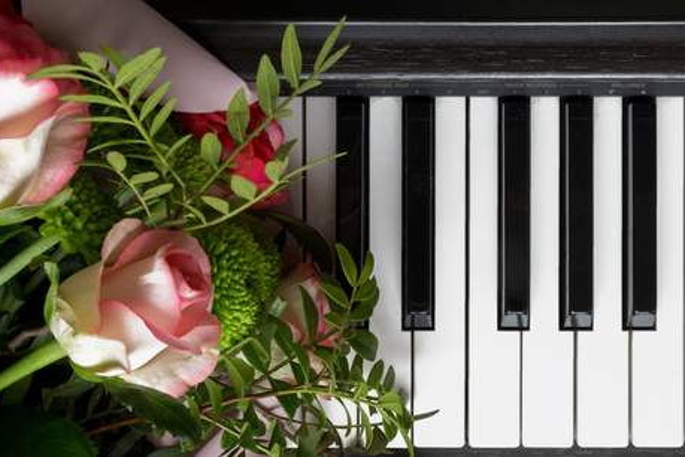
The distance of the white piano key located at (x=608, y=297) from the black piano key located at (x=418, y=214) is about 9.6 cm.
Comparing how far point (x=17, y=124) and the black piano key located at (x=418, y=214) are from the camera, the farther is the black piano key located at (x=418, y=214).
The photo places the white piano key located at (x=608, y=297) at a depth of 49.5 cm.
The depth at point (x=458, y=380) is 49.9 cm.
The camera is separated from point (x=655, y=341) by 50.1 cm.
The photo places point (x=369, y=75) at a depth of 46.0 cm.
